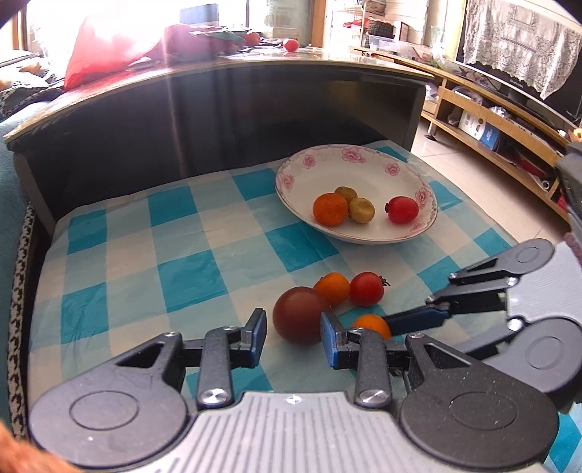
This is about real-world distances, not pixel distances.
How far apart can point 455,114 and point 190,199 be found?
1411mm

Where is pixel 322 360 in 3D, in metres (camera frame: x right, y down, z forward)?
(0.021, 0.080, 0.188)

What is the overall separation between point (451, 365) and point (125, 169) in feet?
1.16

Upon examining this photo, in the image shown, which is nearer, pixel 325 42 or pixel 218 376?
pixel 218 376

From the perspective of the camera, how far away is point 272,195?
1.043 feet

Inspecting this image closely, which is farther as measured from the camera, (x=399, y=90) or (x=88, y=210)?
(x=399, y=90)

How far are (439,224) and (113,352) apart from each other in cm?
36.4

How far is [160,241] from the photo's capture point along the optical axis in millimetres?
254

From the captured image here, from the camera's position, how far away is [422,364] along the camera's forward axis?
2.71 inches

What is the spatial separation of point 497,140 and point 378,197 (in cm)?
113.5

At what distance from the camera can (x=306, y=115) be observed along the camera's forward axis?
0.34 meters

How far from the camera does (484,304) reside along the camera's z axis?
13.6cm

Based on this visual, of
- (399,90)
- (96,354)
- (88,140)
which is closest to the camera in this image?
(96,354)

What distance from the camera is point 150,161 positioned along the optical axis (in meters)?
0.28

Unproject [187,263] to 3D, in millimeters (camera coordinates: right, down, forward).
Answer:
(-98, 10, 239)

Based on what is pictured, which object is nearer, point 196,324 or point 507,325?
point 507,325

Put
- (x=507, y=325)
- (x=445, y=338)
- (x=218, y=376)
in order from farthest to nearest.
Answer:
(x=445, y=338) > (x=507, y=325) > (x=218, y=376)

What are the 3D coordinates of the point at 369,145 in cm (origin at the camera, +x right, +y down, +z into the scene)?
(13.1, -18.2, 42.6)

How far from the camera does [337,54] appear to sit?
16.14 inches

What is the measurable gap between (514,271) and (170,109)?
343 mm

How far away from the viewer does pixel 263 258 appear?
25.2 cm

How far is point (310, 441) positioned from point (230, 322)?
171mm

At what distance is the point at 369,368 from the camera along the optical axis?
2.84 inches
